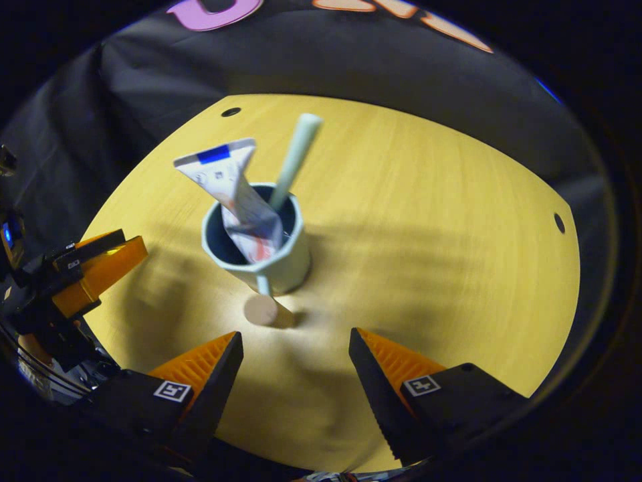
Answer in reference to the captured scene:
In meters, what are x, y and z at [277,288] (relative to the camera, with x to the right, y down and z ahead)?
(-0.039, 0.049, 0.187)

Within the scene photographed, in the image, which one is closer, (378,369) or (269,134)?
(378,369)

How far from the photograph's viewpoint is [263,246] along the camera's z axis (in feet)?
0.484

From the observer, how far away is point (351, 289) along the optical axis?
214mm

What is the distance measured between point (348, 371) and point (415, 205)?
233 millimetres

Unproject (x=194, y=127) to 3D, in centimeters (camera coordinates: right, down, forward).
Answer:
(-30.7, -33.4, 40.5)

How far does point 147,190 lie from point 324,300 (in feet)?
1.278

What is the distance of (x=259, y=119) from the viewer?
39.0 centimetres

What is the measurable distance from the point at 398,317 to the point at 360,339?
0.093 metres

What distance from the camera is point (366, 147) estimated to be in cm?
32.2

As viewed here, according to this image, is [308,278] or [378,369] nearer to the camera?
[378,369]

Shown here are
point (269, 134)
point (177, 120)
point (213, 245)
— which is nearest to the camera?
point (213, 245)

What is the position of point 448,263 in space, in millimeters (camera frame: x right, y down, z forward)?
(152, 28, 222)

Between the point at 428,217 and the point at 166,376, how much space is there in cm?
30.3

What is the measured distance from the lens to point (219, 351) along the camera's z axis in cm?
9.7

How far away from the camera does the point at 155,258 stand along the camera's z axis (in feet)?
0.779

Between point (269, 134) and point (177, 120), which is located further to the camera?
point (177, 120)

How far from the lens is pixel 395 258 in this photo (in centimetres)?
22.8

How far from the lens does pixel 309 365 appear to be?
177 millimetres

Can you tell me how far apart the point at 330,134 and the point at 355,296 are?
1.016 ft

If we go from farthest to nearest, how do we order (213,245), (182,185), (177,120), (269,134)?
(177,120)
(269,134)
(182,185)
(213,245)

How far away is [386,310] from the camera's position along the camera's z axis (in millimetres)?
202

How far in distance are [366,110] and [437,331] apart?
1.590 feet
